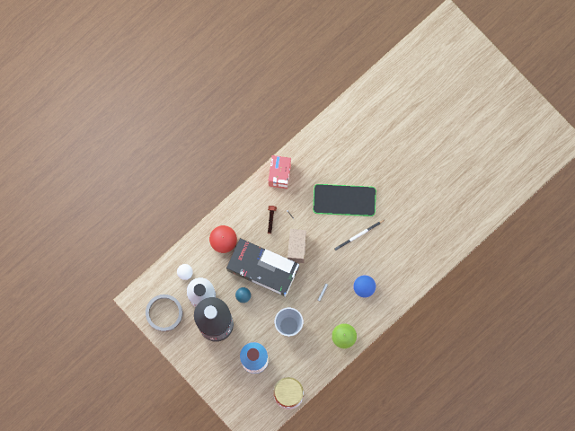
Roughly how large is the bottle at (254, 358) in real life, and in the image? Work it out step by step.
Physical size ~ 7.6 cm
Edge pixels: (247, 343), (261, 371)
Size in pixels = sqrt((261 - 247)**2 + (371 - 343)**2) = 31 px
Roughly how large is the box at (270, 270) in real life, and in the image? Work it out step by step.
Physical size ~ 16.2 cm
Edge pixels: (233, 254), (292, 280)
Size in pixels = sqrt((292 - 233)**2 + (280 - 254)**2) = 64 px
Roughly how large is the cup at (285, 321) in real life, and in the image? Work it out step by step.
Physical size ~ 6.8 cm
Edge pixels: (275, 321), (302, 321)
Size in pixels = 302 - 275 = 27 px
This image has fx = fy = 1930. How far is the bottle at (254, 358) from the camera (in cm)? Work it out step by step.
Depth = focal length * physical size / size in pixels = 1930 * 7.6 / 31 = 473.2 cm
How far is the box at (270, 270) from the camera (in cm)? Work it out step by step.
Depth = focal length * physical size / size in pixels = 1930 * 16.2 / 64 = 488.5 cm
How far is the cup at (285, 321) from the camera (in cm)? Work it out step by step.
Depth = focal length * physical size / size in pixels = 1930 * 6.8 / 27 = 486.1 cm
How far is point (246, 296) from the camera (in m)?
4.851
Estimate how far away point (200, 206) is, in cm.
564.0
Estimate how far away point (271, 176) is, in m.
4.849
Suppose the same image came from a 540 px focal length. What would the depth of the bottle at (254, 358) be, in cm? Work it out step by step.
Depth = focal length * physical size / size in pixels = 540 * 7.6 / 31 = 132.4 cm
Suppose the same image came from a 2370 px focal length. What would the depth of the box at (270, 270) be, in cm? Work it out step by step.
Depth = focal length * physical size / size in pixels = 2370 * 16.2 / 64 = 599.9 cm
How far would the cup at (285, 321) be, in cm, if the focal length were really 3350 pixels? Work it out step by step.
Depth = focal length * physical size / size in pixels = 3350 * 6.8 / 27 = 843.7 cm
